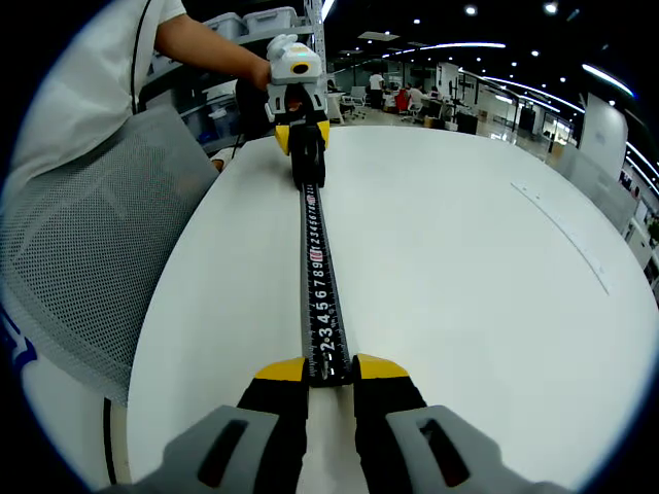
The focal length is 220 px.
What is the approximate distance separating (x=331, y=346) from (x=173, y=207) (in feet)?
1.008

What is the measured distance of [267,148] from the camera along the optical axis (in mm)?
476

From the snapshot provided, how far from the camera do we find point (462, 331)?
13.3 cm

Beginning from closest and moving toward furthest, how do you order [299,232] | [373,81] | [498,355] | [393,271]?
[498,355] < [393,271] < [299,232] < [373,81]

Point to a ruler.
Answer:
(571,236)

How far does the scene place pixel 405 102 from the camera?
12.538 ft

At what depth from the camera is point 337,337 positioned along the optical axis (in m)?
0.123

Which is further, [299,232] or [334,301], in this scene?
[299,232]

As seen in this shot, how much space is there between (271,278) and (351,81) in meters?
6.267

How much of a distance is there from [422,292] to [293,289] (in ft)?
0.338

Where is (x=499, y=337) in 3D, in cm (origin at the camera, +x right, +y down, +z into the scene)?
(12.9, 6.4, 12.4)

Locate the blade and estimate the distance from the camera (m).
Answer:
[317,289], 0.154 m

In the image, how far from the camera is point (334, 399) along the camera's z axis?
0.109 m

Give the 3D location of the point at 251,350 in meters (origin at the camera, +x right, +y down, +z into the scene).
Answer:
(-0.057, 0.067, 0.134)

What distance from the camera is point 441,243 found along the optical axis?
7.91 inches

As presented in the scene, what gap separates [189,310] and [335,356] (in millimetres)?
135

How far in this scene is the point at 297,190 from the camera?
291mm

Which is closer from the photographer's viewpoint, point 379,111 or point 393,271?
point 393,271

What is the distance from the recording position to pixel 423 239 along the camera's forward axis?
207mm
